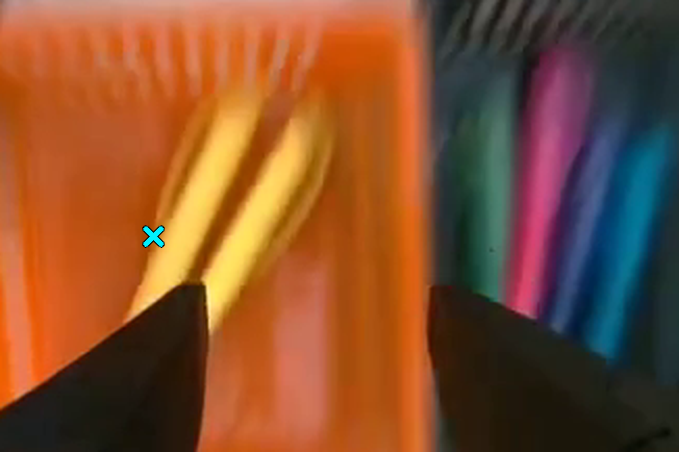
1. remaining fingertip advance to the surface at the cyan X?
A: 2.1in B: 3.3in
B
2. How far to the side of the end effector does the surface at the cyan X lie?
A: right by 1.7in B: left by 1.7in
B
